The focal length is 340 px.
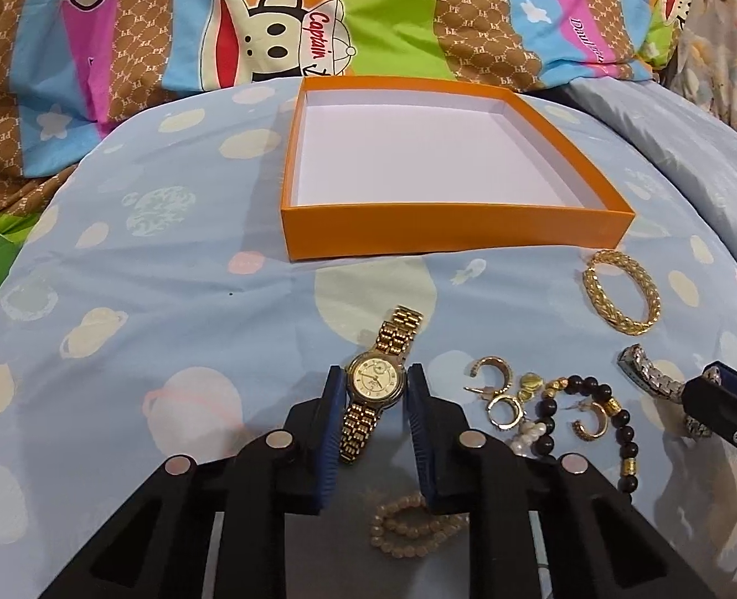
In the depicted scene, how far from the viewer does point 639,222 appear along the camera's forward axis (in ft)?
0.688

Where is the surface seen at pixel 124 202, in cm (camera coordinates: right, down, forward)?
(-17.8, -6.8, 19.5)

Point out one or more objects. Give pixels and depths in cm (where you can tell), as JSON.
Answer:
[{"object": "black bead bracelet", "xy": [620, 419]}, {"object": "orange box", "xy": [452, 237], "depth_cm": 16.2}, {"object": "gold watch", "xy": [401, 329], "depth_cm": 14.1}, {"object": "striped cartoon-monkey quilt", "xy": [263, 10], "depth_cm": 31.3}, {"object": "pearl bracelet", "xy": [413, 528]}]

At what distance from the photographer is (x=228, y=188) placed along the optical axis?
0.203 metres

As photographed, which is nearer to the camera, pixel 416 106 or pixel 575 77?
pixel 416 106

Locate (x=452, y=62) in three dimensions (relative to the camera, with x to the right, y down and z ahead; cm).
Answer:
(12.4, -35.0, 40.8)

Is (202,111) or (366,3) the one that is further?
(366,3)

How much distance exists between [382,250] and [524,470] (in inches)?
4.72

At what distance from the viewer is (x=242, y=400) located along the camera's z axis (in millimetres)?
124

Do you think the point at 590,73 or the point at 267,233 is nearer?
the point at 267,233

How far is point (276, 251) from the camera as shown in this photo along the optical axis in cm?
17.0

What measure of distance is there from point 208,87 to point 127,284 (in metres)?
0.350

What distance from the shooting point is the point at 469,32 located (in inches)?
15.32

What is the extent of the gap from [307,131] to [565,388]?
0.253m

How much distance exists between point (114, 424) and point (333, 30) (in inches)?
19.88

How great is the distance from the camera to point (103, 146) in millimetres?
257

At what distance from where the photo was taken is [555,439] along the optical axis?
11.6 centimetres

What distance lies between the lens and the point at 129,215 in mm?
186
